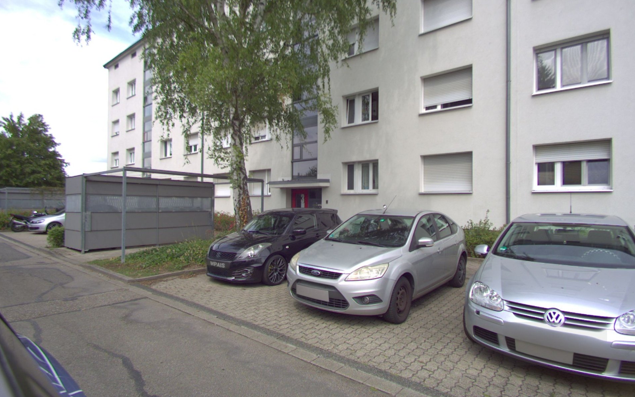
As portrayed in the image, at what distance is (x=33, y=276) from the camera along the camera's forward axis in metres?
6.88

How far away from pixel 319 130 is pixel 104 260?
944cm

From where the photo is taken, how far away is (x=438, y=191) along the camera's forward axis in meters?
11.7

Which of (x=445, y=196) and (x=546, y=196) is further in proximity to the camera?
(x=445, y=196)

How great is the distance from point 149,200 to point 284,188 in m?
5.80

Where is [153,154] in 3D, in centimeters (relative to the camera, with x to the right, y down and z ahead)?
(-1234, -323, 2482)

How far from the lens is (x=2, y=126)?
2415 cm

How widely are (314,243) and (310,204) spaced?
10.3 meters

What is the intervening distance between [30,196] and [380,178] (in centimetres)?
2232

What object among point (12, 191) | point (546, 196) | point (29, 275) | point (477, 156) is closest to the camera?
point (29, 275)

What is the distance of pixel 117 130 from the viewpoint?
30.0m

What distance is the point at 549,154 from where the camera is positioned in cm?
974

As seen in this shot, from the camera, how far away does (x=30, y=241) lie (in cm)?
1405

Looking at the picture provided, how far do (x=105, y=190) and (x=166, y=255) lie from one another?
4019 millimetres

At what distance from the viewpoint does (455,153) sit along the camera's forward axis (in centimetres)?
1131

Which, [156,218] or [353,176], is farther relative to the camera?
[353,176]

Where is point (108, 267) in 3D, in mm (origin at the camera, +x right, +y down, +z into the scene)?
(-4838, 1537, 7624)

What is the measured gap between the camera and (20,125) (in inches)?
949

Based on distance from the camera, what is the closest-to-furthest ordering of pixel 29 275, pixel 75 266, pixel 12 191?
pixel 29 275, pixel 75 266, pixel 12 191

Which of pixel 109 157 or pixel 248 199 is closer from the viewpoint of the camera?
pixel 248 199

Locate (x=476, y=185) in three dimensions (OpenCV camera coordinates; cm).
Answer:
(506, -39, 1067)

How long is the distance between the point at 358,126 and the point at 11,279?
11263 millimetres

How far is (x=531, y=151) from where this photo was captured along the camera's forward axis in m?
9.75
